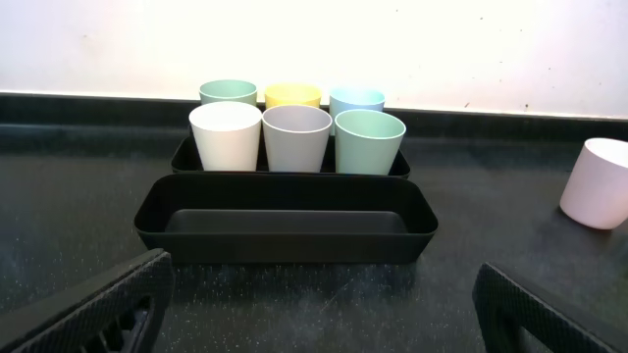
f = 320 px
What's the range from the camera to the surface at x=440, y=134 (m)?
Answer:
about 0.539 metres
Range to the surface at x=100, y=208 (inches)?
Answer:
about 13.1 inches
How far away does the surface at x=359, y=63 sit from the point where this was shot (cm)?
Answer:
about 47.9 centimetres
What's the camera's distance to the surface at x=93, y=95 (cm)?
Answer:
about 46.5 centimetres
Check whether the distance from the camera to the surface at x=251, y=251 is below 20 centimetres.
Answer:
no
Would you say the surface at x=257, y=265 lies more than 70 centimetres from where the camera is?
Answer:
no
